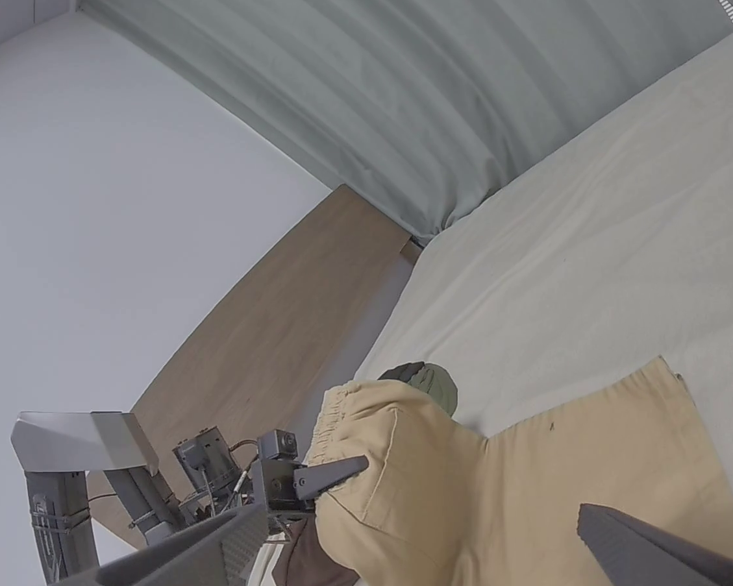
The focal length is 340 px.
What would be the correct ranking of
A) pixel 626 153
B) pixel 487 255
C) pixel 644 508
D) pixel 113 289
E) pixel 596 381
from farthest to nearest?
pixel 113 289, pixel 487 255, pixel 626 153, pixel 596 381, pixel 644 508

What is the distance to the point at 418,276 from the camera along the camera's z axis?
49.42 inches

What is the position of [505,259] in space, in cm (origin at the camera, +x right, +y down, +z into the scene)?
(30.8, -8.1, 71.5)

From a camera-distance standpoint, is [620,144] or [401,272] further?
[401,272]

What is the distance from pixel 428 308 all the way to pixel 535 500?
0.665m

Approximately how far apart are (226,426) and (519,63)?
1405 millimetres

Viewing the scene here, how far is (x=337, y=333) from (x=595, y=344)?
36.30 inches

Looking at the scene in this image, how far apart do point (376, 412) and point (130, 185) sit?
1.338 meters

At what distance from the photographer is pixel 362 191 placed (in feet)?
4.880

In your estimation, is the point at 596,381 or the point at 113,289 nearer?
the point at 596,381

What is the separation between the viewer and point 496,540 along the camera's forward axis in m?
0.262

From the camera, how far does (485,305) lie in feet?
2.083

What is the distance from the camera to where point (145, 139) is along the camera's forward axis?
1249 millimetres

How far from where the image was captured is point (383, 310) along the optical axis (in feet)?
4.262

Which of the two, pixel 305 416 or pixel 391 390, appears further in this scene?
pixel 305 416

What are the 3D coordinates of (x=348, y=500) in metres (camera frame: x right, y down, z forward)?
(-0.020, 0.173, 0.252)

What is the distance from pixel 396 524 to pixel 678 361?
11.60 inches

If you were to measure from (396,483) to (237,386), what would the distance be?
81.0 cm

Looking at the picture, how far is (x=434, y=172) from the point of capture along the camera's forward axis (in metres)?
1.306

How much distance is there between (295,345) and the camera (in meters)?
1.087

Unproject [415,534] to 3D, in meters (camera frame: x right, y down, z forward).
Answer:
(0.037, 0.210, 0.246)

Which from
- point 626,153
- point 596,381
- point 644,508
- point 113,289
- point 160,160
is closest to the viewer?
point 644,508

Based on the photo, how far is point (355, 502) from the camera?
0.813 ft
